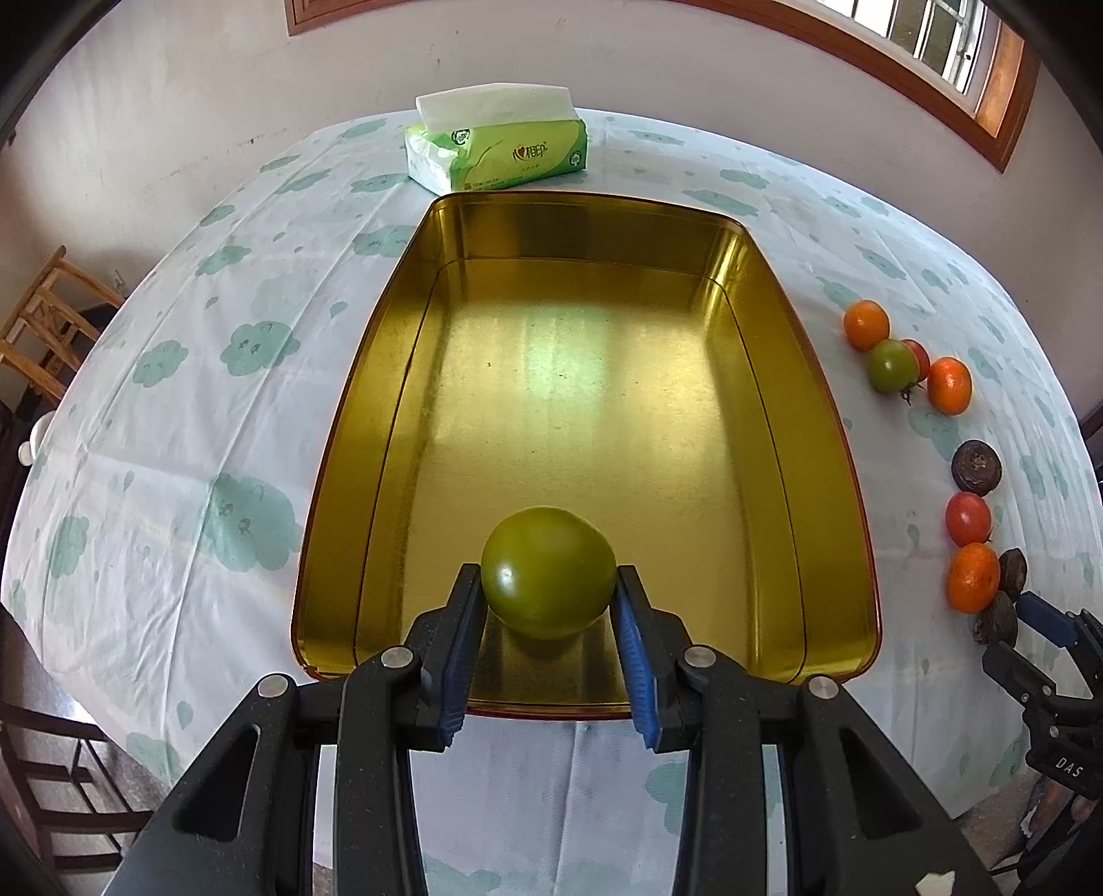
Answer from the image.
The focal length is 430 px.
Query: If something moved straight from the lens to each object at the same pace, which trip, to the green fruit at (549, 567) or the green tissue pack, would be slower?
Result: the green tissue pack
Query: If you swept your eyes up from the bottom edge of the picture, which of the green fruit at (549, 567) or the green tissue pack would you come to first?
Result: the green fruit
